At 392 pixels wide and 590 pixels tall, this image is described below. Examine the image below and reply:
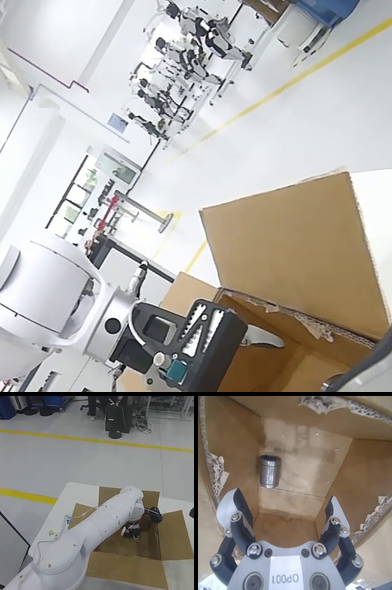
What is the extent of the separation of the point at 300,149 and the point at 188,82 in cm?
271.6

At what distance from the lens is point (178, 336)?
25.6cm

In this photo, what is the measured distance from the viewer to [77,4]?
488.5cm

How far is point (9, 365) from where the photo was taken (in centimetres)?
33.5

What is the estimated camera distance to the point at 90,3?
4.92 meters

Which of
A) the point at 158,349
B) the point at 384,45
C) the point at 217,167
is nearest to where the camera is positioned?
the point at 158,349

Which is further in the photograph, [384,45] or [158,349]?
[384,45]

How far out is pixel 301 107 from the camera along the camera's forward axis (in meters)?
3.01

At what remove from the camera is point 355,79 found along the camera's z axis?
249.1 cm

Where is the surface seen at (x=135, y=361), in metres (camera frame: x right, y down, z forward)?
(-0.047, 0.146, 0.310)

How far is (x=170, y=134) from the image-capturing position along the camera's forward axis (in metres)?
5.19

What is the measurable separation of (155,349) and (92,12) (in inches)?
214.80

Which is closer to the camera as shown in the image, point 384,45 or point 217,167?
point 384,45

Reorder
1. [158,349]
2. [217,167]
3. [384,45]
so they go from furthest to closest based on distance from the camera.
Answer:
[217,167] → [384,45] → [158,349]

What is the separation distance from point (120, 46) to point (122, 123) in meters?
0.97

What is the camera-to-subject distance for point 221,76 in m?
4.88

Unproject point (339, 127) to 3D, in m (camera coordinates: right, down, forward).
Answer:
(0.822, -0.389, 2.345)

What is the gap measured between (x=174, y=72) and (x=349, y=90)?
2.87 meters

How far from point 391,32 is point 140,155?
10.641 ft

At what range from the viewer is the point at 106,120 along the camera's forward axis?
5.01 m

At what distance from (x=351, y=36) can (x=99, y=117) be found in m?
3.09

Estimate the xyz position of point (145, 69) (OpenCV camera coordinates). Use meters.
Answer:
(-0.605, -1.659, 4.994)
